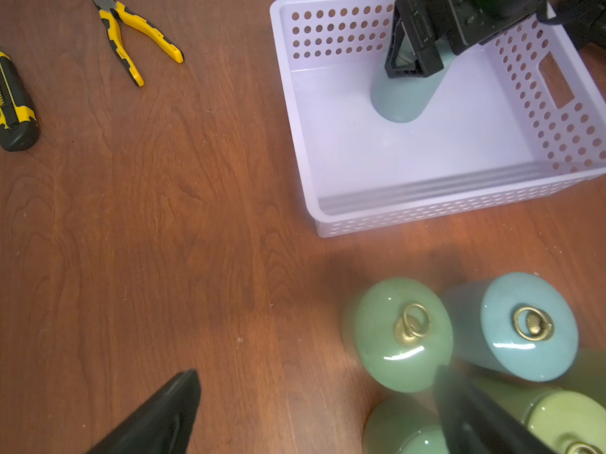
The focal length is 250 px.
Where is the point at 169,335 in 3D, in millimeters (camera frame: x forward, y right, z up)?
(271, -137, -106)

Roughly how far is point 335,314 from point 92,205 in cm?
30.3

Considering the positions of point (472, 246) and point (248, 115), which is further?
point (248, 115)

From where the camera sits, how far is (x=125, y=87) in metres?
0.359

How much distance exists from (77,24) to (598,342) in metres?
0.776

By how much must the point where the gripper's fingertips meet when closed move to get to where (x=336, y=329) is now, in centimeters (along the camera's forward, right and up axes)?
(17.8, 3.1, -5.2)

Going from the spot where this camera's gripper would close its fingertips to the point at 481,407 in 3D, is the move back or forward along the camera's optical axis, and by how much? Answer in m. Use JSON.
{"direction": "back", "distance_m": 0.025}

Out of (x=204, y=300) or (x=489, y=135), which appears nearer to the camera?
(x=204, y=300)

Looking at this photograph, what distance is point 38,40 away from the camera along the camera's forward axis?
38.1cm

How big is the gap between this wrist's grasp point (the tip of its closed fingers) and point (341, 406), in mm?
199

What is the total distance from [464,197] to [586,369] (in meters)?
0.193

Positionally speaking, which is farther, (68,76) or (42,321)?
(68,76)

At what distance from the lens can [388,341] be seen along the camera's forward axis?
18.2 cm

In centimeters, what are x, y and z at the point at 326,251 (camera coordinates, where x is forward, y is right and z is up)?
(29.5, 2.9, -2.8)

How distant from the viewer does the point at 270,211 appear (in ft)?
1.014

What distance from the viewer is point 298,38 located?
0.330m

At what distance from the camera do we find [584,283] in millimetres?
283

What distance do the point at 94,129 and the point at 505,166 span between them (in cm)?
53.2

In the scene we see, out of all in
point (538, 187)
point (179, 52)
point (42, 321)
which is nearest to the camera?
point (538, 187)

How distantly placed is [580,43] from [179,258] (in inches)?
25.68

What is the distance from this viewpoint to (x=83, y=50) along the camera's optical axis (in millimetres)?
376

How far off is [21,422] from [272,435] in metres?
0.234

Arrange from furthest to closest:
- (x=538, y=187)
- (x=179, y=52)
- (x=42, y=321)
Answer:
(x=179, y=52) > (x=42, y=321) > (x=538, y=187)

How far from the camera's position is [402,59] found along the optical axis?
0.271 metres

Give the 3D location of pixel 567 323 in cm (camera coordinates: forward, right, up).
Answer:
(18.8, 21.3, -7.2)

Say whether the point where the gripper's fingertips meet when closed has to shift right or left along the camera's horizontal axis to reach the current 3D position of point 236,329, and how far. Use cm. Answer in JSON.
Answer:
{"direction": "left", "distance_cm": 7.6}

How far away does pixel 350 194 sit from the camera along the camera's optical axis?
315 mm
